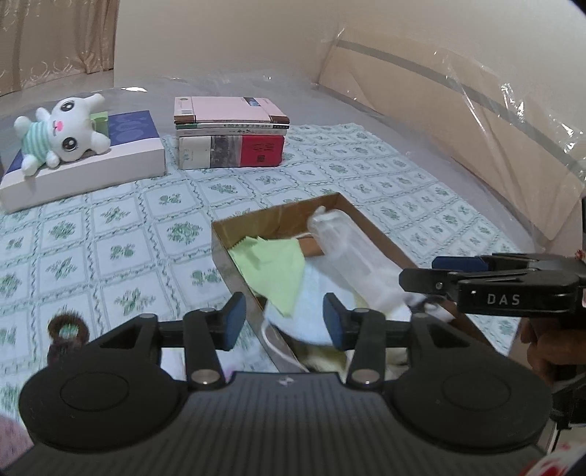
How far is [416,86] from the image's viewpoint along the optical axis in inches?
42.88

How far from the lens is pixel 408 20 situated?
39.78 inches

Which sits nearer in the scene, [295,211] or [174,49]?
[295,211]

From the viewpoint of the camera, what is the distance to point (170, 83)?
3.412ft

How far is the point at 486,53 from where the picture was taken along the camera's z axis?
2.519ft

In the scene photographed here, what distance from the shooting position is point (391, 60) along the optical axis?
3.789 ft

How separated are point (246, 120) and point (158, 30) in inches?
36.88

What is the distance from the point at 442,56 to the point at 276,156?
41.93 inches

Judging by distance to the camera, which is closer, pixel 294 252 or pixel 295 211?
pixel 294 252

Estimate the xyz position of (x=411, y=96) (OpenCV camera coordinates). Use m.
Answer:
(0.618, -0.665, 1.127)

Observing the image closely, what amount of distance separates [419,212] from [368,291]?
418mm

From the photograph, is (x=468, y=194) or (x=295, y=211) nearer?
(x=295, y=211)

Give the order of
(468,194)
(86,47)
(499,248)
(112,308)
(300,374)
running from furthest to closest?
(86,47), (468,194), (499,248), (112,308), (300,374)

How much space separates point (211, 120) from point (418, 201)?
525mm

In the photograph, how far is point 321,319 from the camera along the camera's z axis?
26.8 cm

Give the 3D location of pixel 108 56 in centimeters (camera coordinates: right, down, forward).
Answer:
(-117.6, -116.2, 124.1)

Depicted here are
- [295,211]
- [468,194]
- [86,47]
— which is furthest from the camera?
[86,47]

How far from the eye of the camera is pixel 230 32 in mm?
1085

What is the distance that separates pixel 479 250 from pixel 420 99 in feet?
2.934

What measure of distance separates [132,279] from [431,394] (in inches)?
13.69

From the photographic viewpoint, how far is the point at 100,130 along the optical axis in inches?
16.31

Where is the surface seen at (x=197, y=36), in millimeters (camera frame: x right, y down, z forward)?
(-426, -939, 1014)

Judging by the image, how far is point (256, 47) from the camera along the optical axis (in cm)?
121.6
